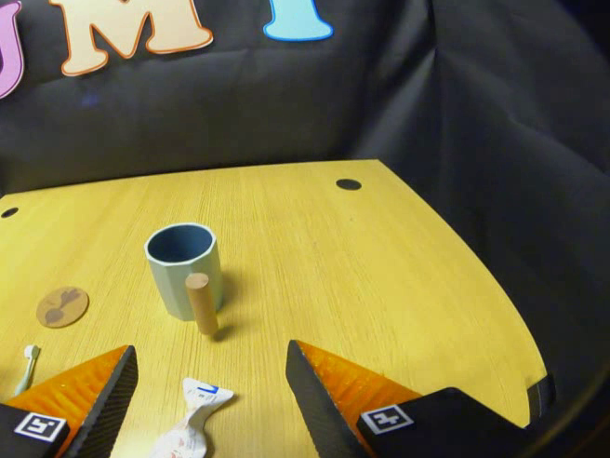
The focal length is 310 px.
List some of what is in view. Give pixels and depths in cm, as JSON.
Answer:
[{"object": "tan wooden handle", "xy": [201, 303], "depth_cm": 25.3}, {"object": "cup", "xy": [182, 268], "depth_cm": 26.7}, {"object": "desktop", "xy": [357, 270], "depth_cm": 40.6}, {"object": "toothpaste", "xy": [176, 443], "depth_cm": 17.2}]

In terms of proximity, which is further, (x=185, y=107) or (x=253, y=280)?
(x=185, y=107)

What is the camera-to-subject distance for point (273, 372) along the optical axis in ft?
0.877

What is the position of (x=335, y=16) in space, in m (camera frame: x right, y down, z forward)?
(0.140, -0.606, 0.589)

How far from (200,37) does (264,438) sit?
80.8cm

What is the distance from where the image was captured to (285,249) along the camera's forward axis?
43.7cm

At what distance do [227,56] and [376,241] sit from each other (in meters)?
0.559

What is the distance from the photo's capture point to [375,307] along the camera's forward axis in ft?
1.147

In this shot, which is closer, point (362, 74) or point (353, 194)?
point (353, 194)

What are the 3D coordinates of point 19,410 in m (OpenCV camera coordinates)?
(-0.080, 0.070, 0.042)

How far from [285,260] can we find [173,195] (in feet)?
1.019

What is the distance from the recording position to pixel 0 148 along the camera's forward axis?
1.443 ft

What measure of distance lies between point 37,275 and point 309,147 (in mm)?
699

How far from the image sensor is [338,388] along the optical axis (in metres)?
0.105

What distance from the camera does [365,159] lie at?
0.763m

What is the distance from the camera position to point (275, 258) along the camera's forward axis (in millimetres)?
421

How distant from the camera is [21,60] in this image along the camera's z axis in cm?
34.6

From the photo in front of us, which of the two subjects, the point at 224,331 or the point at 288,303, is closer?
the point at 224,331
